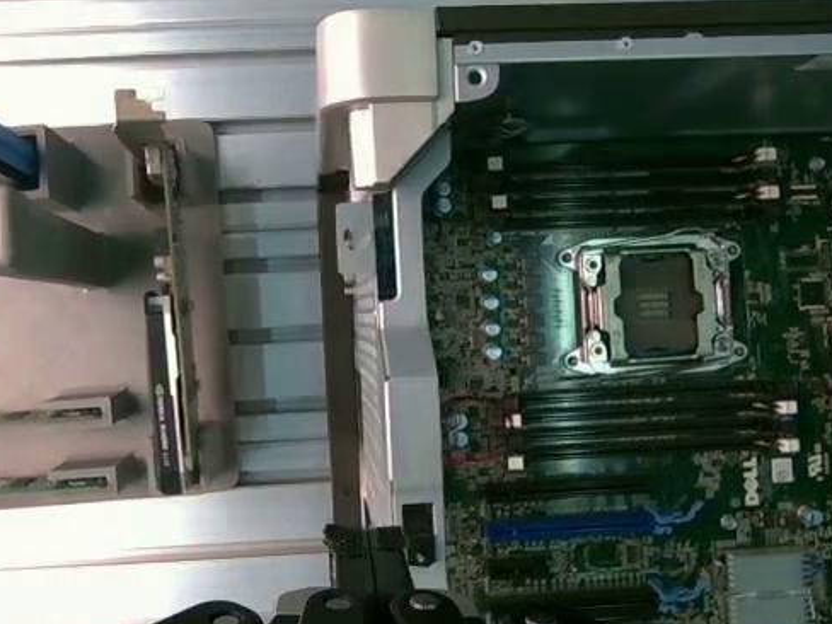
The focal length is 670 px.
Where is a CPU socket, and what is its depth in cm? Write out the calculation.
Position in the image: (652, 295)
Edges: (576, 309), (730, 299)
Span in the image = √((730 - 576)² + (309 - 299)²) = 154 px
Actual span ≈ 8.5 cm
Distance = focal length · actual span / span in the image = 670 · 8.5 / 154 = 37.0 cm
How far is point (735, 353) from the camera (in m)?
0.368
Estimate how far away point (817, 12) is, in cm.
22.9
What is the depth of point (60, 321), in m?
0.367
